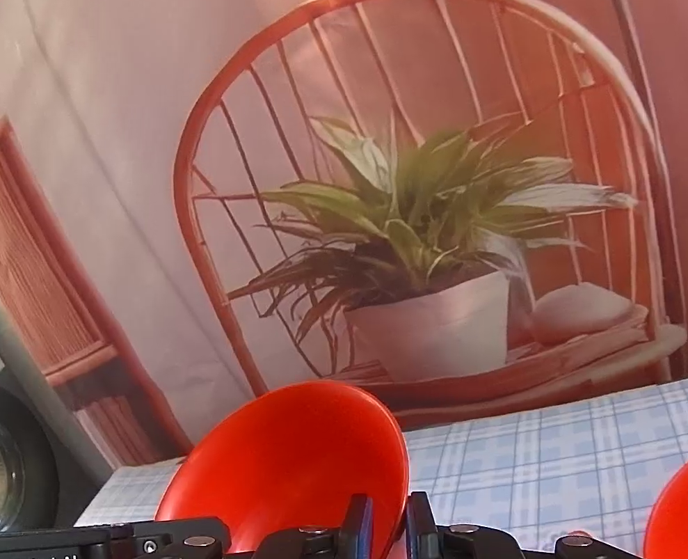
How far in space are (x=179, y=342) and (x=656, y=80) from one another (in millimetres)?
509

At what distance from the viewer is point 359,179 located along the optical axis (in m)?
0.416

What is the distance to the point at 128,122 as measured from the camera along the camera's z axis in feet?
1.445

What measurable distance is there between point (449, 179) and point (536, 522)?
26.0 centimetres

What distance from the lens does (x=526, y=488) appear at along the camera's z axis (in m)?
0.275

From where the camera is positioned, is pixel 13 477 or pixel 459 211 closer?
pixel 459 211

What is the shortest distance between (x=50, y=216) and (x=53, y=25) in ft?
0.678

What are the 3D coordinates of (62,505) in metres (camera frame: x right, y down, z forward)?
(-0.777, 0.559, 1.147)

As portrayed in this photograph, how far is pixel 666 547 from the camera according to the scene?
0.513ft

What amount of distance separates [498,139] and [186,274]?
312 millimetres

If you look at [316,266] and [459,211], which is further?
[316,266]

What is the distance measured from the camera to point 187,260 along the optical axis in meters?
0.489

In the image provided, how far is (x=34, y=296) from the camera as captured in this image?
0.558m

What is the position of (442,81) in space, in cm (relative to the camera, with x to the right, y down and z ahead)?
(7.0, -15.2, 36.7)

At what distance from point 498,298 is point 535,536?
22.5cm

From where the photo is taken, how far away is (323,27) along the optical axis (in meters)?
0.369

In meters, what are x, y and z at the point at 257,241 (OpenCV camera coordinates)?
(-0.077, -0.035, 0.461)

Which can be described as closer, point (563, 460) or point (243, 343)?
point (563, 460)

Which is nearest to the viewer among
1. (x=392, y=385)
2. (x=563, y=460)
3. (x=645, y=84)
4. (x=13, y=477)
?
(x=563, y=460)

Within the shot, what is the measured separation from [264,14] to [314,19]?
42mm

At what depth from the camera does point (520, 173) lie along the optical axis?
382 mm

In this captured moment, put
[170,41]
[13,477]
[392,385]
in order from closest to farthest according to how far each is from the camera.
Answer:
[170,41], [392,385], [13,477]

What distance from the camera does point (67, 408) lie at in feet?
2.074
